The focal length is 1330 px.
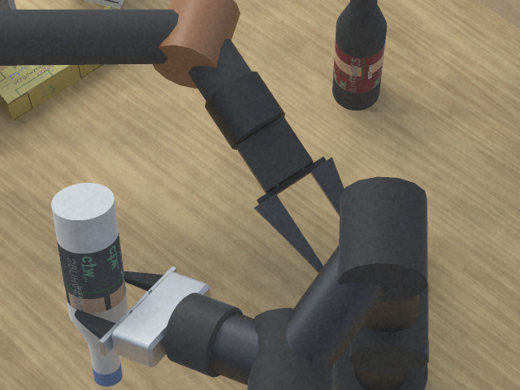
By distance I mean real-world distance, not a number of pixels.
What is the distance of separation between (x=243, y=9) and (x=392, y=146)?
28.3 centimetres

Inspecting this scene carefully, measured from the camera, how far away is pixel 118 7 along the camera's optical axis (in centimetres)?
175.7

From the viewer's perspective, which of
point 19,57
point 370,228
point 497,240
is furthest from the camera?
point 497,240

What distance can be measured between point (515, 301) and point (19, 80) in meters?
0.66

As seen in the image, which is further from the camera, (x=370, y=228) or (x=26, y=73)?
(x=26, y=73)

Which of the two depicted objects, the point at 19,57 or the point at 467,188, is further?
the point at 467,188

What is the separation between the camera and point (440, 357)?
4.969 feet

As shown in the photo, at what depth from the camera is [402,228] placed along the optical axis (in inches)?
45.94

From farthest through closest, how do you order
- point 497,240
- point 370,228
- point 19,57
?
point 497,240, point 19,57, point 370,228

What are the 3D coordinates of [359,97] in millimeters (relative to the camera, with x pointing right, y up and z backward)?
(123, 120, -1652)

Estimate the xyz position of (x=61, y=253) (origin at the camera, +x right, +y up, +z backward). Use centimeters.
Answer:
(-19.2, -5.7, -128.7)

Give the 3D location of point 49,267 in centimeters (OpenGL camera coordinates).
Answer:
(-24.9, -8.6, -157.7)

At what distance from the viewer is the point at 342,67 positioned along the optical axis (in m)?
1.61

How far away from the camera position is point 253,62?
1716 millimetres

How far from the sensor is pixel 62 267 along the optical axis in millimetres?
1300

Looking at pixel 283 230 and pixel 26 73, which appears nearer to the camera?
pixel 283 230

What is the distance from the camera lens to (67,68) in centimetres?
167.0

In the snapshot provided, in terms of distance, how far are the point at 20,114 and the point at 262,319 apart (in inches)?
22.65

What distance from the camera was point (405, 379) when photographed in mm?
1459

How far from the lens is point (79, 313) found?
4.301 feet

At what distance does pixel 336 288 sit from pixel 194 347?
155 mm

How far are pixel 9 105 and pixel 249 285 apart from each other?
378 mm

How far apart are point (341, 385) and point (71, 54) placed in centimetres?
46.4
